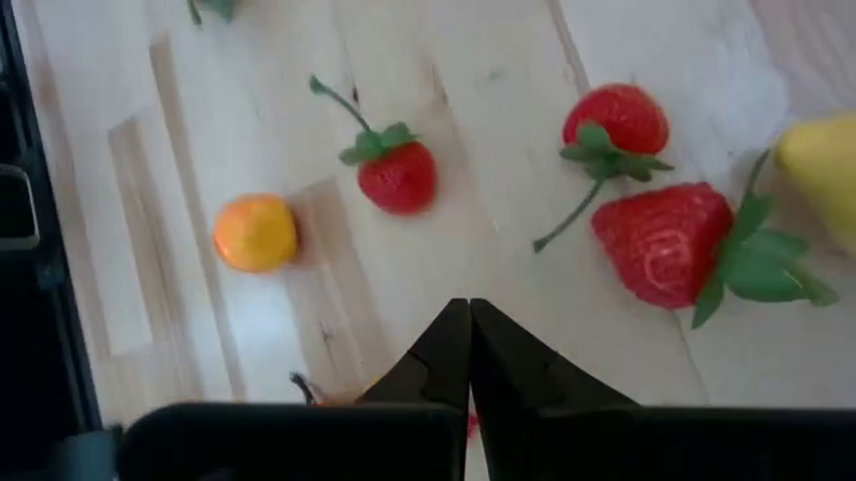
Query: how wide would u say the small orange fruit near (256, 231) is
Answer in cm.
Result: 2.9 centimetres.
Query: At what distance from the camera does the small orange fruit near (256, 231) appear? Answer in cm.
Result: 15.5 centimetres.
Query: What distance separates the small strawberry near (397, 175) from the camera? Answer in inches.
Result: 5.5 inches.
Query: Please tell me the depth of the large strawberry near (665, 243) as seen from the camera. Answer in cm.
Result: 9.9 centimetres.
